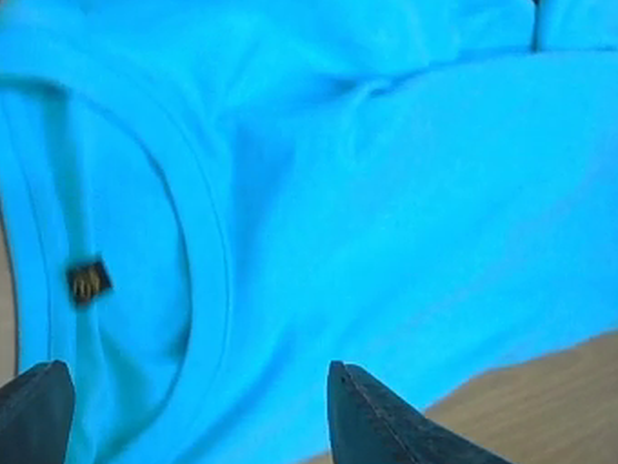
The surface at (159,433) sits 11 inches from the camera.
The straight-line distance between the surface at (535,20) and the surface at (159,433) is 12 inches.
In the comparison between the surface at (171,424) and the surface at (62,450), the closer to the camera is the surface at (62,450).
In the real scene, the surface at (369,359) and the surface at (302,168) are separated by 4 inches, point to point.
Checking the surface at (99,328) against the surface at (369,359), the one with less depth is the surface at (99,328).
